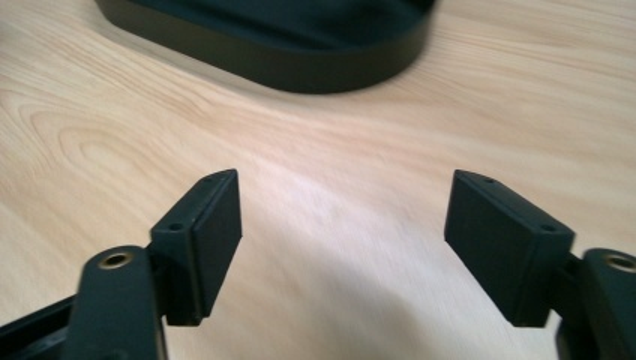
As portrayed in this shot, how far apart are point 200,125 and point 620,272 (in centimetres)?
18.6

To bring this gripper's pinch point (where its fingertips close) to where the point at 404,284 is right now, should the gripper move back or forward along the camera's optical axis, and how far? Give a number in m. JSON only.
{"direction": "forward", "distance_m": 0.019}

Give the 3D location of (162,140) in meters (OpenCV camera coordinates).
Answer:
(-0.088, -0.022, 0.184)

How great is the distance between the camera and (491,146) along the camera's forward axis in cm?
17.0

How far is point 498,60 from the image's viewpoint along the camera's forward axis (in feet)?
0.696

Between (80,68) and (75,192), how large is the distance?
0.117m

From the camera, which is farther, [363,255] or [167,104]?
[167,104]

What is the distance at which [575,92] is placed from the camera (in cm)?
19.2

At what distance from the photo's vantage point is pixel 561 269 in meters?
0.068

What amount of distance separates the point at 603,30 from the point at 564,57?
0.157 ft

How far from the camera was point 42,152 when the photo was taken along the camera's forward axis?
0.184 m

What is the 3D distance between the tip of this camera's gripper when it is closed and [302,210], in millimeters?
45

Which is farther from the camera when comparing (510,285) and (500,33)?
(500,33)

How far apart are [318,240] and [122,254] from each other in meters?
0.088

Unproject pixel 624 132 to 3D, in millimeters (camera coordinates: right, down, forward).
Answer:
(163, -25, 172)

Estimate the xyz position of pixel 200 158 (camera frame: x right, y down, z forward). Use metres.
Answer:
(-0.063, -0.012, 0.175)

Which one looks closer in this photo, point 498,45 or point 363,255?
point 363,255

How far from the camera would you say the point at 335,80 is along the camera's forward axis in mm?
190

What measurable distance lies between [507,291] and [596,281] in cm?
2.0

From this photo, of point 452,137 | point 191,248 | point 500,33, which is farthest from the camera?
point 500,33

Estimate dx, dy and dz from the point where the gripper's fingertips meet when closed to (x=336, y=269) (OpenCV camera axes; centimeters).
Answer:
(-0.1, 3.1, 2.4)

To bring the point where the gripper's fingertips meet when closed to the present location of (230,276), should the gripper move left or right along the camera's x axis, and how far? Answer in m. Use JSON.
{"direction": "left", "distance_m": 0.045}

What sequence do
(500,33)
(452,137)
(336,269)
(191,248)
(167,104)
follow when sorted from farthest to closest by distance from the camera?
(500,33)
(167,104)
(452,137)
(336,269)
(191,248)

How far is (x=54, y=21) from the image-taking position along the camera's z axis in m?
0.271

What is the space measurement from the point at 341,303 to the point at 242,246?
0.049 metres

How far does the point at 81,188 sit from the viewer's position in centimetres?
16.7

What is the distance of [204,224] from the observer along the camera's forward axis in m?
0.074
